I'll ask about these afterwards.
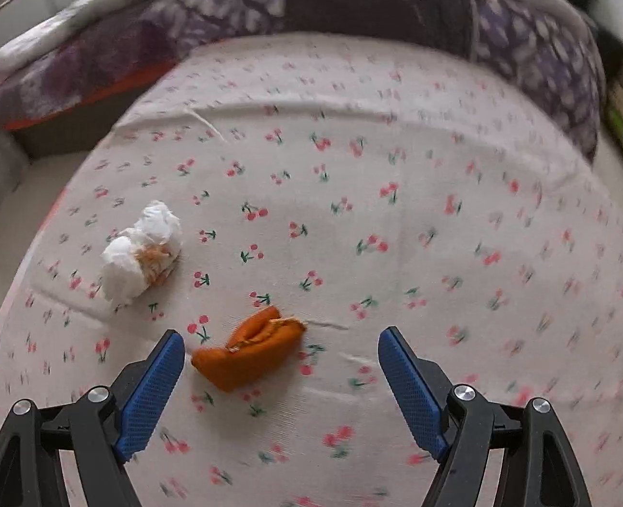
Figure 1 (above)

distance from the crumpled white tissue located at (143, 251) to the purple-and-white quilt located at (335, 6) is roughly 38.6 cm
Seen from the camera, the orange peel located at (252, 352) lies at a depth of 13.2 cm.
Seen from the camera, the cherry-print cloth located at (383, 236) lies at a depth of 17.6 cm.
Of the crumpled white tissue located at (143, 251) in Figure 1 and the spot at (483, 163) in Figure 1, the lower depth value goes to the crumpled white tissue located at (143, 251) in Figure 1.
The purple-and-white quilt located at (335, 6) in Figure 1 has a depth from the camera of 29.6 cm.
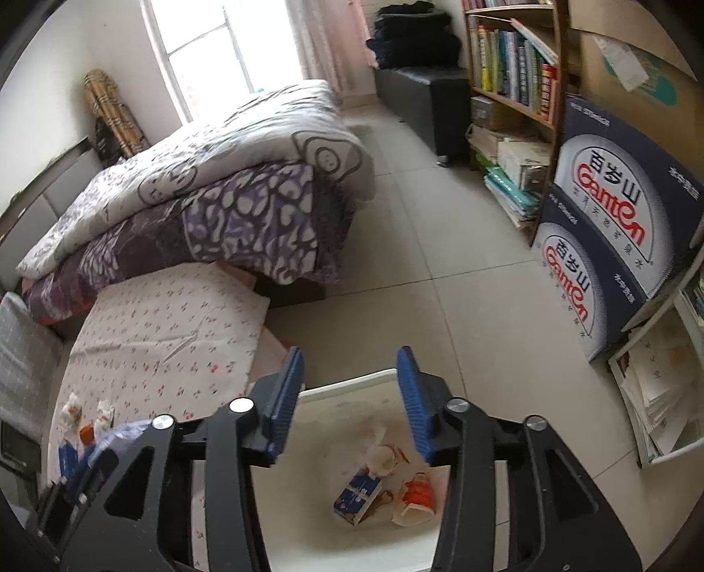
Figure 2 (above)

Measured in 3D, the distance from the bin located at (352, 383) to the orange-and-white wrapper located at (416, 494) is 24.6 cm.
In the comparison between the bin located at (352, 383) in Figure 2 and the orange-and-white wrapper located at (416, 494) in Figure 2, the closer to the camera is the bin.
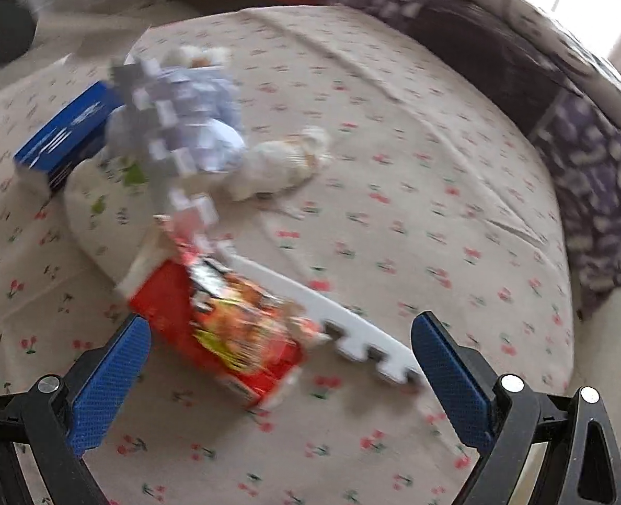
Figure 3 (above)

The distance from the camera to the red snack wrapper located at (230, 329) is 13.1 cm.
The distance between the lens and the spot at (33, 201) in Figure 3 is 18.5 cm.
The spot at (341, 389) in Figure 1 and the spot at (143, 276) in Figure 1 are 12.5 cm apart.
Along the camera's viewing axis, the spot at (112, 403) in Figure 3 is 7.2 cm out.
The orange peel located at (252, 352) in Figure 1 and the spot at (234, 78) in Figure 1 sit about 27.0 cm from each other.
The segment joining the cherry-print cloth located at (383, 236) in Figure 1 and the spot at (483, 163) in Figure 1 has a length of 11.2 cm.
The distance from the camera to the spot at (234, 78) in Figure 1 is 26.5 cm.
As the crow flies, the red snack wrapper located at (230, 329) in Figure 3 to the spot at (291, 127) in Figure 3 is 19.5 cm.
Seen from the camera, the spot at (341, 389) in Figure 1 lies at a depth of 13.9 cm.
